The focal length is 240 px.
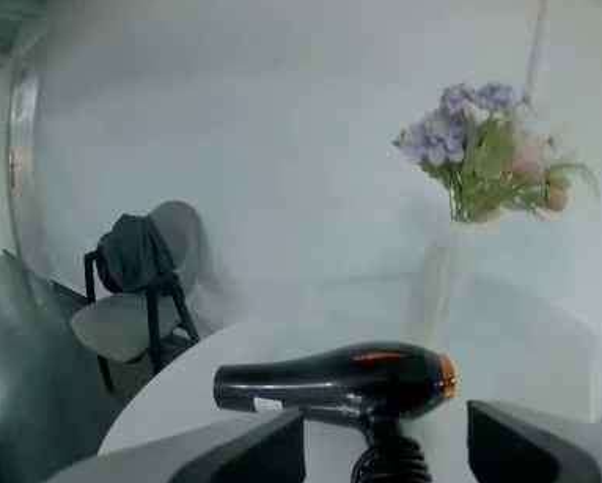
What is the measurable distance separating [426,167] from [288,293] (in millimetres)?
790

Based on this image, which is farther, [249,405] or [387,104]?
[387,104]

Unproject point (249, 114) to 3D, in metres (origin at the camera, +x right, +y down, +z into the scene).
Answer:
(-0.200, -0.455, 0.868)

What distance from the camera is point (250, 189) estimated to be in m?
0.93

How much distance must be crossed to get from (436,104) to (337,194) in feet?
1.44

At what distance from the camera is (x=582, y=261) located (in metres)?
0.51

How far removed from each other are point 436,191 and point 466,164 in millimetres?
560

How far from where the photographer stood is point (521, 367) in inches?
9.90

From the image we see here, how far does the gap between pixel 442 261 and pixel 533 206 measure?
0.17 metres

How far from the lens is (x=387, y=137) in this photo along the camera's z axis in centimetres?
72.9

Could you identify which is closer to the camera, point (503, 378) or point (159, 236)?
point (503, 378)

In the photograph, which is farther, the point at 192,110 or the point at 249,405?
the point at 192,110

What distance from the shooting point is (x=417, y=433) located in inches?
6.86

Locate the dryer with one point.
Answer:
[341,381]

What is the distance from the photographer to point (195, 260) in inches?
36.45

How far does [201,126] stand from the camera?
94.0 centimetres

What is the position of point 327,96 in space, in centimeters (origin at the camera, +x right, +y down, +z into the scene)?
(6.3, -48.1, 76.6)

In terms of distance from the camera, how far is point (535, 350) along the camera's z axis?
11.57 inches
